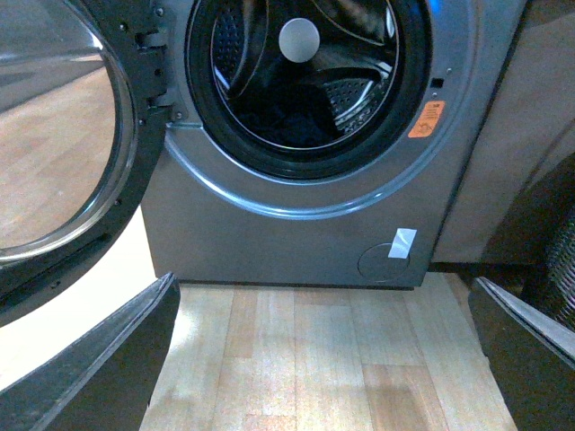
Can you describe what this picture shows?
A grey front-loading laundry machine stands on a pale plank floor with its round door swung open to the left, and dark gripper jaws reach in from the two lower corners.

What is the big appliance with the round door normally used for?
It is normally used for washing or drying laundry.

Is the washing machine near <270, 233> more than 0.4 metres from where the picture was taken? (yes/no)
Yes

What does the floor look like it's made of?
Light wood or wood-look planks

